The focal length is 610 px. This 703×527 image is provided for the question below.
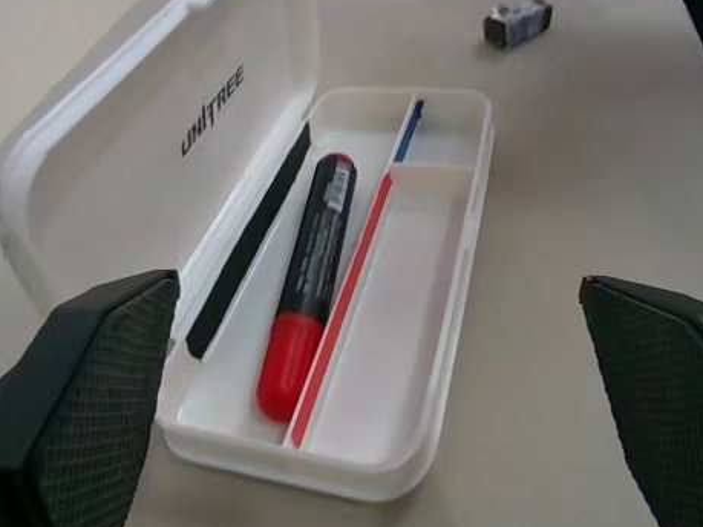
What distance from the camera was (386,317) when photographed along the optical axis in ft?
0.716

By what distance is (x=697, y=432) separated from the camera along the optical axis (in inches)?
2.83

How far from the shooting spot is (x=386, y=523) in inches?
6.68

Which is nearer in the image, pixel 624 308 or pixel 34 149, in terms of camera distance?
pixel 624 308

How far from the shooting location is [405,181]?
264 millimetres

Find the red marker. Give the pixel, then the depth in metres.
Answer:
(307, 287), 0.216 metres

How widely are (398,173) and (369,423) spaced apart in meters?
0.117

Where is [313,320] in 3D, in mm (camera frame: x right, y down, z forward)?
(-13, 20, 209)

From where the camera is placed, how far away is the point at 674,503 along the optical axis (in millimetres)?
76

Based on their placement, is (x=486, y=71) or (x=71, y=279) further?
(x=486, y=71)

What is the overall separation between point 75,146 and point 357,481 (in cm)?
11.7

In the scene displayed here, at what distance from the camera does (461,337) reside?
0.213 m

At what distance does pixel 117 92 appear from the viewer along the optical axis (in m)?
0.155

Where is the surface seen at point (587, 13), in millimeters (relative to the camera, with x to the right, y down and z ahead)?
(144, -153, 366)

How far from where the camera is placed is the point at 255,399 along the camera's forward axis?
0.657 feet

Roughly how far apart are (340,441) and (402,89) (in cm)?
19.0

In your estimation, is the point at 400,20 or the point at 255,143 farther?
the point at 400,20

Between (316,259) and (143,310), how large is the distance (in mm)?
140
